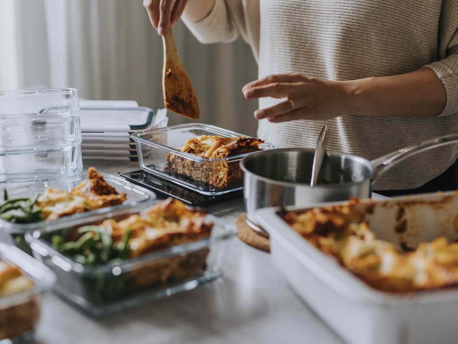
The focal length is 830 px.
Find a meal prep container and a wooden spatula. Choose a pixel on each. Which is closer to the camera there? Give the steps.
Meal prep container: at (114, 277), depth ≈ 87.4 cm
Wooden spatula: at (177, 82), depth ≈ 129.5 cm
Depths: 87.4 < 129.5
Closer: meal prep container
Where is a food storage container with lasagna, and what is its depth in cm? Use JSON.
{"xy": [135, 265], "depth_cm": 86.9}
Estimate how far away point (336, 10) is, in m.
1.46
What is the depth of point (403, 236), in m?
0.96
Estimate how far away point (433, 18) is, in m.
1.39
